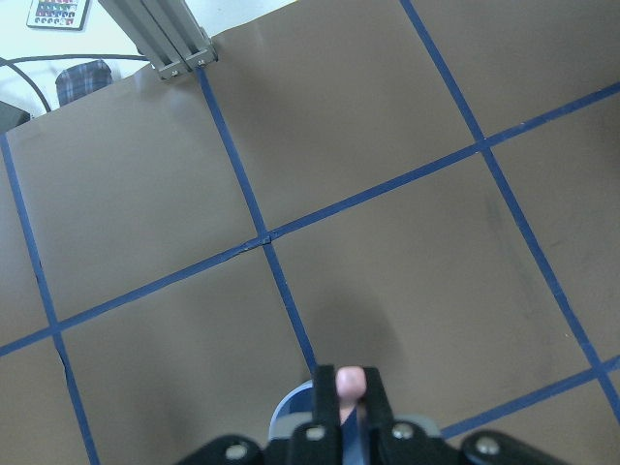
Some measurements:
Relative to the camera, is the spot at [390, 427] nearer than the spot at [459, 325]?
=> Yes.
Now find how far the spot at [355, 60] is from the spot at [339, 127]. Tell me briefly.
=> About 78 mm.
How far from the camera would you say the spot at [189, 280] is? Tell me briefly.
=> I'd estimate 470 mm.
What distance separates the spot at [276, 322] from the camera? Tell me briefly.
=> The spot at [276, 322] sits about 453 mm away.
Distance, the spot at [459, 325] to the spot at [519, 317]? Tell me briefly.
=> 57 mm or so.
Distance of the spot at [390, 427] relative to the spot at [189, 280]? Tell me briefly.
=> About 385 mm, straight-line.
